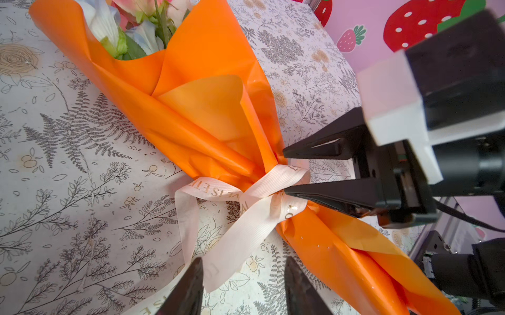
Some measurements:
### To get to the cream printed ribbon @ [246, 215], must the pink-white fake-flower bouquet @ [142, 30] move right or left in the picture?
Right.

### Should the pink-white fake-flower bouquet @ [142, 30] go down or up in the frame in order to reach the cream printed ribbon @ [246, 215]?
Down.

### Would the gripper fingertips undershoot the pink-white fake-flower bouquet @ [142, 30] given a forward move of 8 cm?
Yes.

